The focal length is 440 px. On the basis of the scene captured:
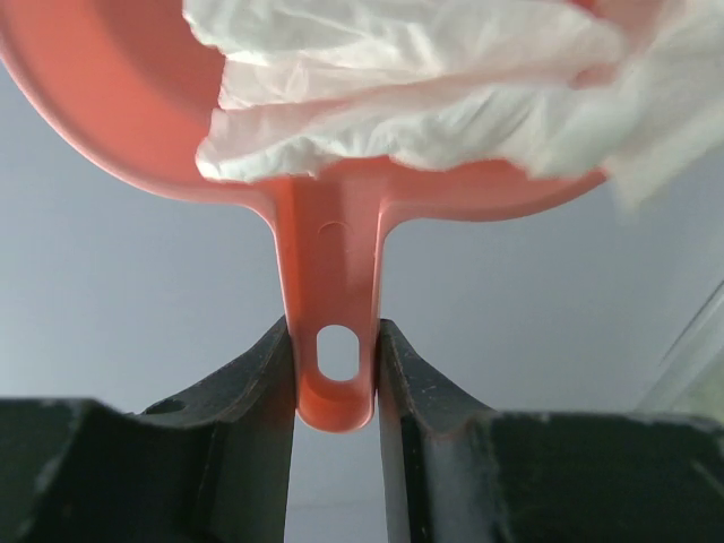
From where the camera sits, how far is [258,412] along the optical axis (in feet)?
0.259

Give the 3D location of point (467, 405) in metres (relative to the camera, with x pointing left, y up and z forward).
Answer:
(-0.019, -0.023, 0.078)

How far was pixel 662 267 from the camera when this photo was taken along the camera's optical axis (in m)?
0.401

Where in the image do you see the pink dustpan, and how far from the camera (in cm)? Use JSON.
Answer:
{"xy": [136, 125], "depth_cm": 10.0}

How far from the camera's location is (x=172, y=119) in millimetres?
104

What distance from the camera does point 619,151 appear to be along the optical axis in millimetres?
84

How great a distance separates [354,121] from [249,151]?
0.024 m

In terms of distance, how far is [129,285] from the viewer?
37.5 cm

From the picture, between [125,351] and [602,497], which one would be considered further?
[125,351]

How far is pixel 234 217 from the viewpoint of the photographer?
1.124 ft

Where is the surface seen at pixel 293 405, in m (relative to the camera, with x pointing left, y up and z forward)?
(0.019, -0.037, 0.124)

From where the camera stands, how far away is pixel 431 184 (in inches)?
3.93

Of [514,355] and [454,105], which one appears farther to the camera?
[514,355]

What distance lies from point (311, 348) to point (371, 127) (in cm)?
6.5

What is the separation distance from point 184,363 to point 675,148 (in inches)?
17.37

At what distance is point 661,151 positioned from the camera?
0.263ft

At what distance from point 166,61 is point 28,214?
0.304 m

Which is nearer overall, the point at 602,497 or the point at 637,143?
the point at 602,497
